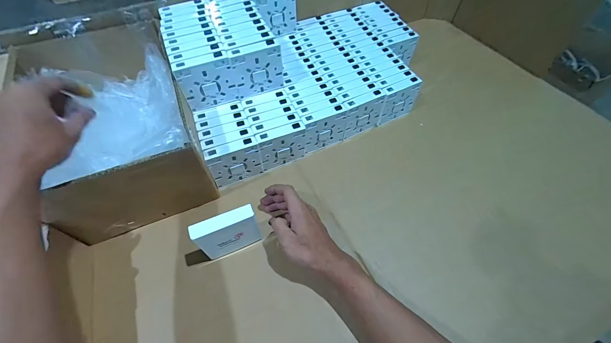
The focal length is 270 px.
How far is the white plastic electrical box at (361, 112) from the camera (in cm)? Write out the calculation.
Edge pixels: (380, 90), (344, 139)
Actual span ≈ 12.0 cm
Span in the image = sqrt((380 - 344)^2 + (139 - 90)^2) = 61 px
Depth = focal length * actual span / span in the image = 270 * 12.0 / 61 = 53.1 cm
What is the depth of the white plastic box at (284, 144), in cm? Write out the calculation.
Edge pixels: (258, 162), (310, 142)
Actual span ≈ 9.9 cm
Span in the image = sqrt((310 - 258)^2 + (162 - 142)^2) = 56 px
Depth = focal length * actual span / span in the image = 270 * 9.9 / 56 = 47.7 cm
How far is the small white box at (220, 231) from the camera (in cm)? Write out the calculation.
Edge pixels: (192, 241), (256, 217)
Actual span ≈ 9.9 cm
Span in the image = sqrt((256 - 192)^2 + (241 - 217)^2) = 68 px
Depth = focal length * actual span / span in the image = 270 * 9.9 / 68 = 39.3 cm
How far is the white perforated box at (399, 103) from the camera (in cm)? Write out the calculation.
Edge pixels: (421, 79), (378, 125)
Actual span ≈ 12.8 cm
Span in the image = sqrt((421 - 378)^2 + (125 - 79)^2) = 63 px
Depth = focal length * actual span / span in the image = 270 * 12.8 / 63 = 54.9 cm
